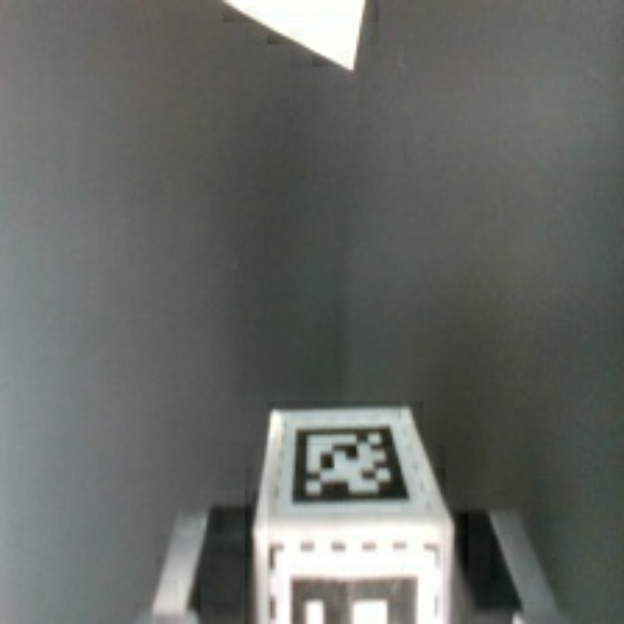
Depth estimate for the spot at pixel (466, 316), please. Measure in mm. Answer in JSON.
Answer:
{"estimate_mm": 126}
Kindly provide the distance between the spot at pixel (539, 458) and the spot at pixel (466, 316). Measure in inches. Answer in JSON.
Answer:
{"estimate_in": 1.3}
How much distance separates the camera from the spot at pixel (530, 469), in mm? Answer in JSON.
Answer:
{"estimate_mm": 132}
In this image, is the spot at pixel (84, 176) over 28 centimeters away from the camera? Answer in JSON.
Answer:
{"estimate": false}
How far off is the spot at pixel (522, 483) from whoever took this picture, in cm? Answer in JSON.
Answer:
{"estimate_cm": 13.3}
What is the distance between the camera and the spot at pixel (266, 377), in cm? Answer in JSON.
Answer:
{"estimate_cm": 12.7}
